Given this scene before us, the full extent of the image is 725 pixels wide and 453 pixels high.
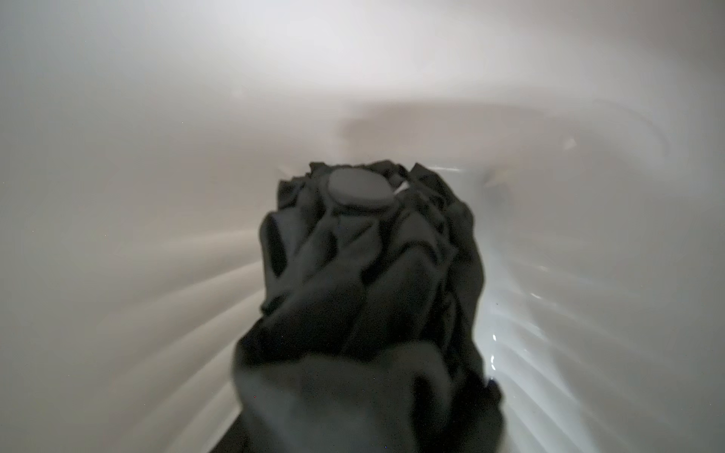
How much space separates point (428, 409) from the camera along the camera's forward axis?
56mm

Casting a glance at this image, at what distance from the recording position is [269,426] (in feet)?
0.179

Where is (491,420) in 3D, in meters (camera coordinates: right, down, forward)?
(0.032, 0.041, 0.058)

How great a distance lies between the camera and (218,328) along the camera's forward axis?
6.70 inches

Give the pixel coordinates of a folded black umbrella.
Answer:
[364, 282]

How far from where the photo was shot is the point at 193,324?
171 millimetres

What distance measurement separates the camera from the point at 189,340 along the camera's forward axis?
0.173 meters

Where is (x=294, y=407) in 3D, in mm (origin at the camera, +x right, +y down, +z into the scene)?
(-12, 35, 53)

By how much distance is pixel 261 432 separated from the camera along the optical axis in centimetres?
5.8

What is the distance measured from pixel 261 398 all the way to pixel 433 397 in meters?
0.038

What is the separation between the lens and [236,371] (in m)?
0.062

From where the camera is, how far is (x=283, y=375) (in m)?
0.058
